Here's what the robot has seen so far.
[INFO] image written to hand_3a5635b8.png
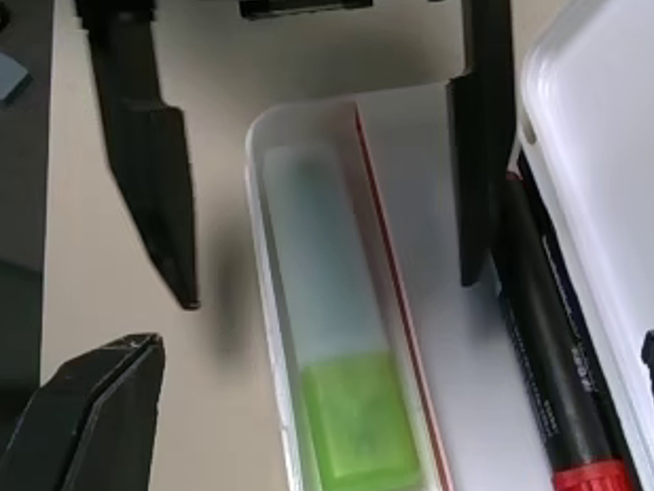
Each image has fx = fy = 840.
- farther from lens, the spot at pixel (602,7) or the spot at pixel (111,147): The spot at pixel (602,7)
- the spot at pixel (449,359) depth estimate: 23.3 cm
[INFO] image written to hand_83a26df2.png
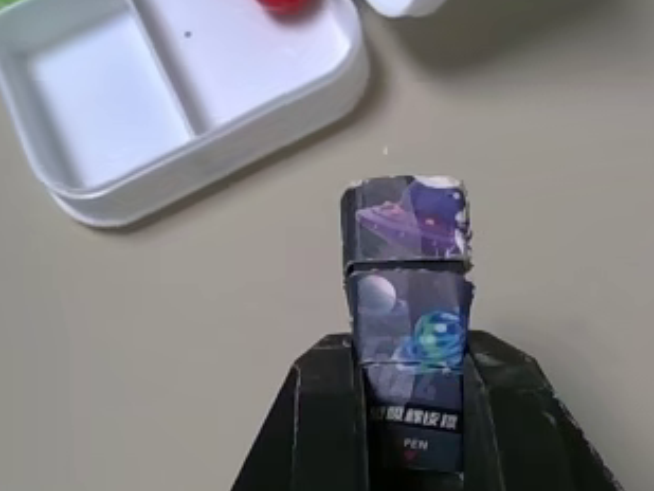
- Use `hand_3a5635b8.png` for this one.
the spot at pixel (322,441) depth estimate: 20.4 cm
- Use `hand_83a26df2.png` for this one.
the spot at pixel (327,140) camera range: 21.1 cm
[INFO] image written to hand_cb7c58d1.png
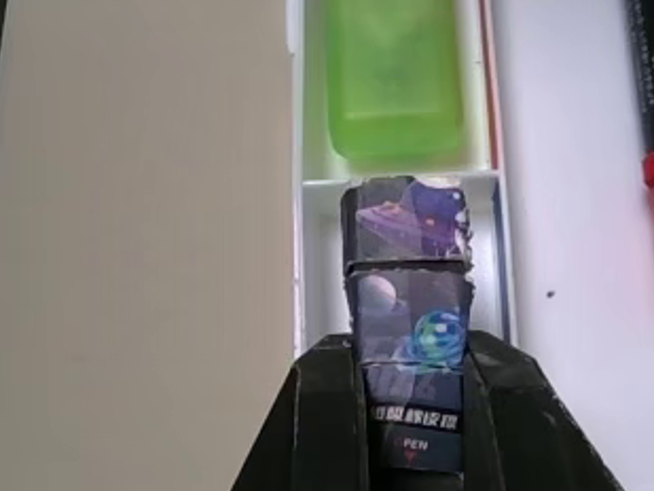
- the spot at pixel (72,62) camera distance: 19.1 cm
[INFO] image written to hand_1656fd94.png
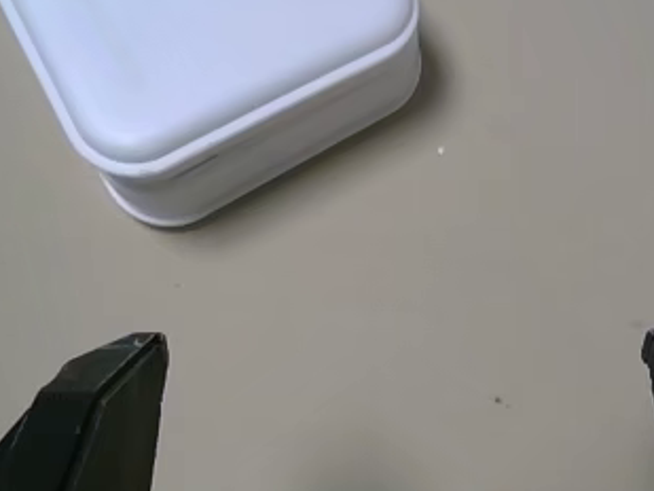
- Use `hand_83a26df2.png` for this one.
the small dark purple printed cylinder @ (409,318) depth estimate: 11.5 cm
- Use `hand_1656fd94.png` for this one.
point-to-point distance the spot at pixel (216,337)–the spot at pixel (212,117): 5.1 cm
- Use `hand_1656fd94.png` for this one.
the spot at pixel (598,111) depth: 20.6 cm
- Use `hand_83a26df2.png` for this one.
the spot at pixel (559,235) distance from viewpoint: 19.4 cm
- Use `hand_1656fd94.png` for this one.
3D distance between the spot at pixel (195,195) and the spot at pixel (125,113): 2.7 cm
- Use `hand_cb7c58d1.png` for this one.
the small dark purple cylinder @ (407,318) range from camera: 11.9 cm
